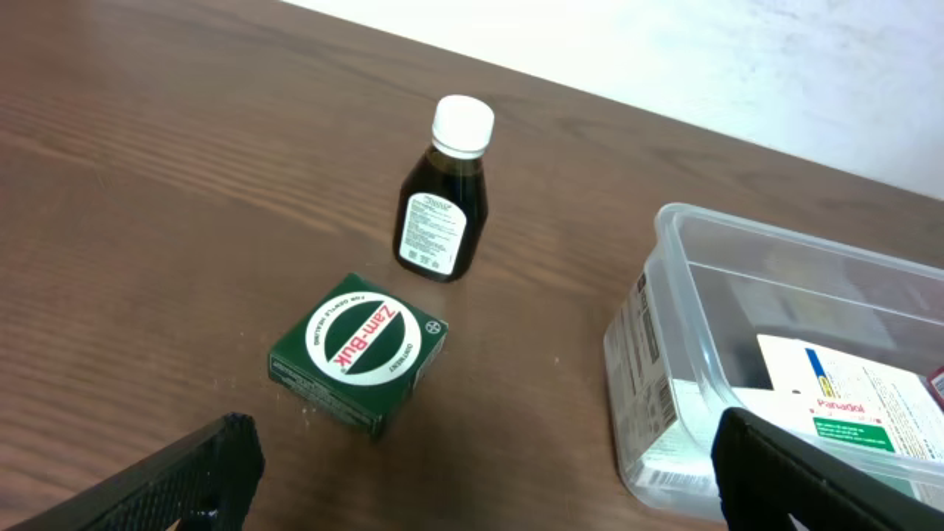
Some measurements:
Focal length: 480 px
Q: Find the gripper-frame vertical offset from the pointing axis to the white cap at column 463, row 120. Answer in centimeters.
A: 3.2cm up
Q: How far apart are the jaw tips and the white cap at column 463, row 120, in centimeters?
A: 18.2cm
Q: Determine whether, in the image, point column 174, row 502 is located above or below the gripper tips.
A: below
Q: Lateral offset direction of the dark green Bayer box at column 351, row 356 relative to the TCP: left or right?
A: left
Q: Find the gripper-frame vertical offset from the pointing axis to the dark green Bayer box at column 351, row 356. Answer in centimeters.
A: 6.7cm down
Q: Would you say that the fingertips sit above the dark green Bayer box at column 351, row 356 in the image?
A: no
